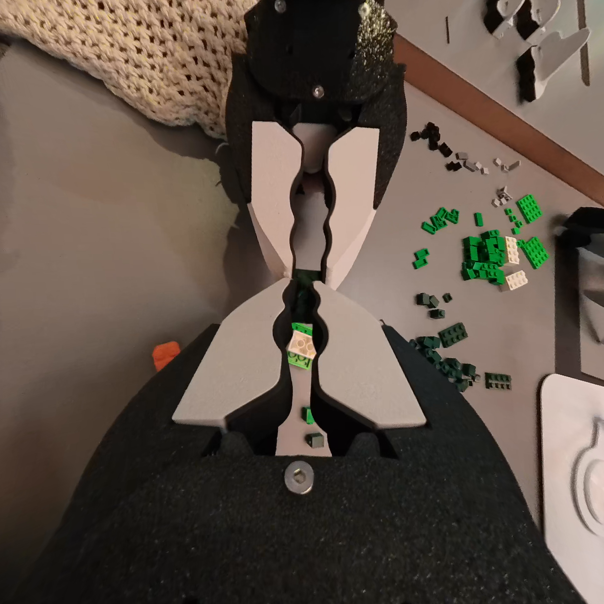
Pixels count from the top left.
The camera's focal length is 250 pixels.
Input: Let me know the depth of the surface at (7, 263).
1. 15.6 centimeters
2. 8.1 centimeters
Output: 1. 15.6 centimeters
Input: Which one's nearer, the surface at (99, 598) or the surface at (411, 103)?
1. the surface at (99, 598)
2. the surface at (411, 103)
Output: 1. the surface at (99, 598)
Input: What's the range from the camera to the surface at (19, 106)?
1. 10.5 centimeters
2. 17.2 centimeters
3. 6.4 centimeters
Output: 2. 17.2 centimeters
Input: Depth estimate for the surface at (385, 446), please.
1. 6.0 centimeters
2. 3.7 centimeters
Output: 1. 6.0 centimeters
Input: What's the straight distance from the surface at (411, 103) over to the surface at (7, 263)?
1. 39.8 centimeters
2. 82.9 centimeters
3. 173.0 centimeters
Output: 1. 39.8 centimeters
Input: distance from camera to the surface at (225, 462)?
1. 8.4 centimeters
2. 3.1 centimeters
3. 5.1 centimeters
Output: 3. 5.1 centimeters
Input: Find the distance between the surface at (4, 436) and the camera.
1. 31.3 centimeters
2. 14.3 centimeters
Output: 2. 14.3 centimeters
